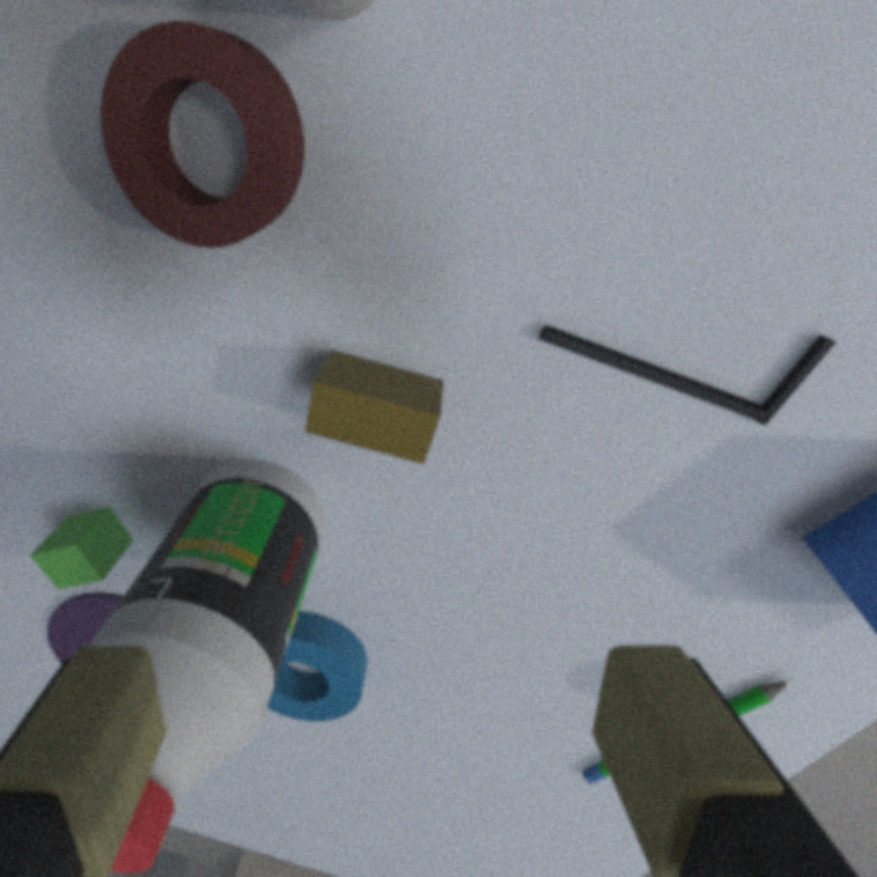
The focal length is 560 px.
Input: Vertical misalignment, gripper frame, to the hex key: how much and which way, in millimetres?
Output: up: 16 mm
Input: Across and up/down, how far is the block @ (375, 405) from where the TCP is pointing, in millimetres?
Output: left: 0 mm and up: 11 mm
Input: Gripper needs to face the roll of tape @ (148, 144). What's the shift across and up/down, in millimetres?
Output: left: 68 mm and up: 88 mm
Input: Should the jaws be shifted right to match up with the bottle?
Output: no
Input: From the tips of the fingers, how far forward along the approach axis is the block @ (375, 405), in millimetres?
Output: 116 mm
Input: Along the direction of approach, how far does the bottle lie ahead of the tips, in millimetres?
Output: 72 mm
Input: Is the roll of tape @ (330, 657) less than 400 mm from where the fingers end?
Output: yes
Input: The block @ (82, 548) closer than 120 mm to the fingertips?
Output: no
